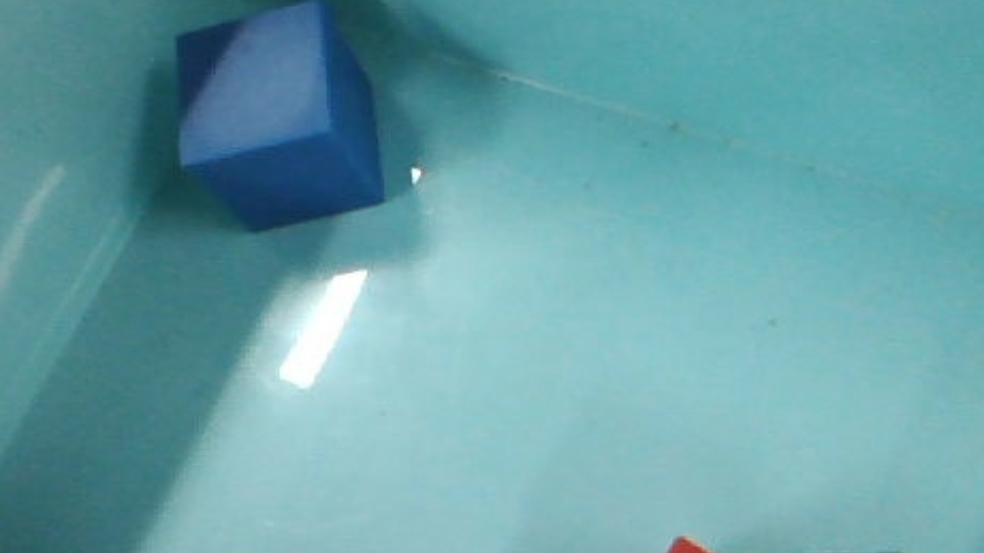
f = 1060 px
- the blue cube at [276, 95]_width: 5 cm
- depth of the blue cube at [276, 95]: 23 cm
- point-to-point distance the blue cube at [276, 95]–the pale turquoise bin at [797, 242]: 12 cm
